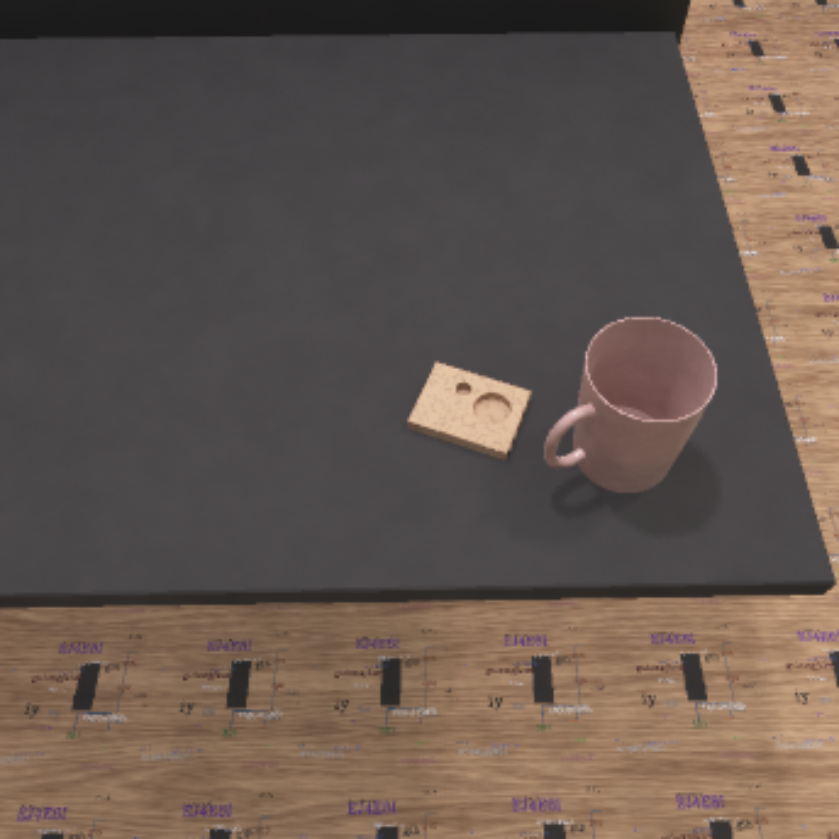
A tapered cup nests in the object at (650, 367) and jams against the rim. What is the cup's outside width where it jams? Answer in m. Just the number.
0.10
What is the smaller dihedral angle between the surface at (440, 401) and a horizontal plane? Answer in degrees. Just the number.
0
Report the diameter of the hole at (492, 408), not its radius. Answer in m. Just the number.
0.03
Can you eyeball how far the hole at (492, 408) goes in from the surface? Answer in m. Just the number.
0.01
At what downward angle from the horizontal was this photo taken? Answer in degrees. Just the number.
58
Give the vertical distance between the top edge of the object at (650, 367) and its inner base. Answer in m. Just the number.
0.12
